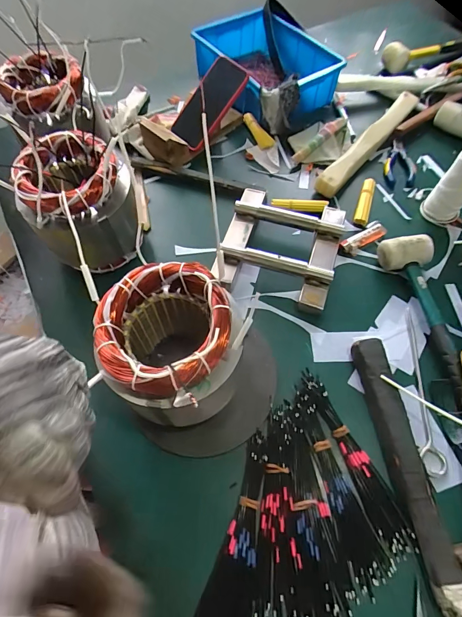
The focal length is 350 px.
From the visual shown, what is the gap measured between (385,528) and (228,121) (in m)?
0.747

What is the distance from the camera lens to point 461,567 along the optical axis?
1.176 feet

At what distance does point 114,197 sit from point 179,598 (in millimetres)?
472

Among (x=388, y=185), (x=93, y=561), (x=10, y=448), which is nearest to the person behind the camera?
(x=10, y=448)

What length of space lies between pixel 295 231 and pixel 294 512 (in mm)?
402

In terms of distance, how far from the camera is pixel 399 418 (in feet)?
1.401

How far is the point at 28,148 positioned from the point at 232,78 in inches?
18.18

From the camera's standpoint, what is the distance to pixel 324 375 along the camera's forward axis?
0.480 metres

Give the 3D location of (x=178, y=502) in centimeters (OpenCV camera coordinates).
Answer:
(-6.2, 22.7, 41.1)

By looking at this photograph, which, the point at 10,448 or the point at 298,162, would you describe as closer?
the point at 10,448

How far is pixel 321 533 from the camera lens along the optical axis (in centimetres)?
38.6

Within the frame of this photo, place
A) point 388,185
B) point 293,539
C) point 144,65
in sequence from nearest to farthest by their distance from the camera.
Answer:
1. point 293,539
2. point 388,185
3. point 144,65

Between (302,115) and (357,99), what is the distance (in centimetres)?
17.6

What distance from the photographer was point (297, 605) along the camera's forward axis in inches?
14.08

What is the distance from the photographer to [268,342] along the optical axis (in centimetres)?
49.8

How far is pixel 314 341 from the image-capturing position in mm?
502

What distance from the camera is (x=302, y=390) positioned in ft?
1.514

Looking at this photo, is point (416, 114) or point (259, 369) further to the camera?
point (416, 114)

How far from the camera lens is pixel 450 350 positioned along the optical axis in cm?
47.0

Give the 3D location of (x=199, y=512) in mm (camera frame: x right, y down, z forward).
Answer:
(-36, 234, 404)

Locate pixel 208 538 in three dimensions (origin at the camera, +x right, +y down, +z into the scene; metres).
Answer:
(-0.025, 0.254, 0.389)

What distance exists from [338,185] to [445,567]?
55.4 centimetres

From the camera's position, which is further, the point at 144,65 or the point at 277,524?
the point at 144,65
